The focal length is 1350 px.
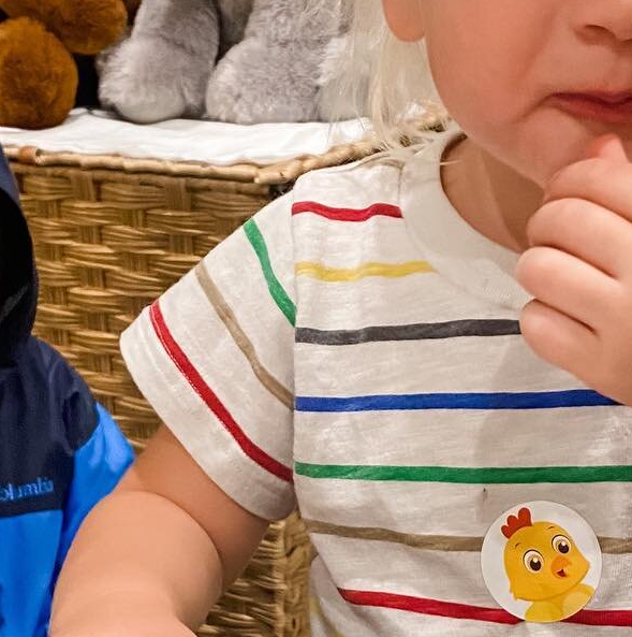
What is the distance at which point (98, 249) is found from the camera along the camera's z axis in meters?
1.16

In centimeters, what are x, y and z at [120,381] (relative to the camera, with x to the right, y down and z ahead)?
(-17, 6, 118)

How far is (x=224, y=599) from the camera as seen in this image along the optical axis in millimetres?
1172

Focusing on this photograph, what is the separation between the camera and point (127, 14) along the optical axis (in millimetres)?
1299

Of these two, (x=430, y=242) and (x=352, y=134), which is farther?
(x=352, y=134)

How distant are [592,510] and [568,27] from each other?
0.21 metres

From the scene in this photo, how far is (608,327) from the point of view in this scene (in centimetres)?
42

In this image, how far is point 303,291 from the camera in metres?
0.63

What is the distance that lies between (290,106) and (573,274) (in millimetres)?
795

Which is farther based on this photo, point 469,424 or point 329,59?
point 329,59

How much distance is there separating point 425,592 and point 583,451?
0.09 metres

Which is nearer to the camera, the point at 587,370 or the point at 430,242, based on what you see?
the point at 587,370

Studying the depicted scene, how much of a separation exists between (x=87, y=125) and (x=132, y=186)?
0.15m

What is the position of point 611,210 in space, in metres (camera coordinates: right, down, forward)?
(0.10, -0.04, 0.44)

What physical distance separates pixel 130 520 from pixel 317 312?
128 mm

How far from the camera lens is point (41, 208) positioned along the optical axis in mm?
1169

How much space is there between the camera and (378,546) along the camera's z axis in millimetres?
607

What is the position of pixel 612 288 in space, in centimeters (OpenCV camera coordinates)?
(9, -1, 42)

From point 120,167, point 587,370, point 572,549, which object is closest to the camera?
point 587,370

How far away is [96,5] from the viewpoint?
1.23 m

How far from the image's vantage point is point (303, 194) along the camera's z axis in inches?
26.2

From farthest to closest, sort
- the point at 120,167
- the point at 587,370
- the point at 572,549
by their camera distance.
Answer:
1. the point at 120,167
2. the point at 572,549
3. the point at 587,370

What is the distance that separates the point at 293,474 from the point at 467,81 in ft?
0.72
